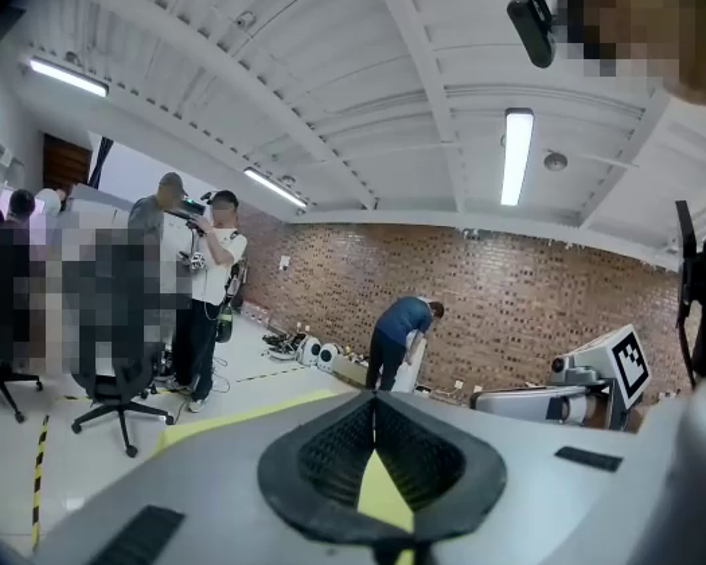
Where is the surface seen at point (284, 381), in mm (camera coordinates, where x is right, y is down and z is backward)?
(-825, 1155, -2201)

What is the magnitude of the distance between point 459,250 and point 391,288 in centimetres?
111.2

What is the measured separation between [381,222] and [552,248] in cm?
255.1

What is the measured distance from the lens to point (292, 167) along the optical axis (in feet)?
10.205

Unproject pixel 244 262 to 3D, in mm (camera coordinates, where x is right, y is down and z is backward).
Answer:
(-2912, -537, -5156)

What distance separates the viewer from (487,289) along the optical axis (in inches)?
89.74

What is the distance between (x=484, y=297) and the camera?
2.280 metres

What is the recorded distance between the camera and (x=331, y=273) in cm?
368.2

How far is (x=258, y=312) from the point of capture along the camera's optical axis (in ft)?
14.457

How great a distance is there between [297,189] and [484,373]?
446.9 centimetres

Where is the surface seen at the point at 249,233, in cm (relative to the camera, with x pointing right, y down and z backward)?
(-306.9, -146.4, -569.6)

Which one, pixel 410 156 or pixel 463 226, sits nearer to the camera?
pixel 410 156

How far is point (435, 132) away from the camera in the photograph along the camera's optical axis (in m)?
1.717

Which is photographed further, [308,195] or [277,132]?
[308,195]

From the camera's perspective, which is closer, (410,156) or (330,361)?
(410,156)

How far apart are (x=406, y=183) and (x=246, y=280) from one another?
4.596m

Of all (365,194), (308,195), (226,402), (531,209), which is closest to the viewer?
(226,402)

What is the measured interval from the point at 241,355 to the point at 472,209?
3.835m

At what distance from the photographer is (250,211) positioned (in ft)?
19.597

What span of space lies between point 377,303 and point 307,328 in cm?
149.3

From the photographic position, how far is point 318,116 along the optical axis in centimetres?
190.0

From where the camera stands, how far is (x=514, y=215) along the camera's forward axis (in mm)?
2210

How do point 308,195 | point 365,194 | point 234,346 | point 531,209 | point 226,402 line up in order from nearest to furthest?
point 226,402, point 531,209, point 234,346, point 365,194, point 308,195
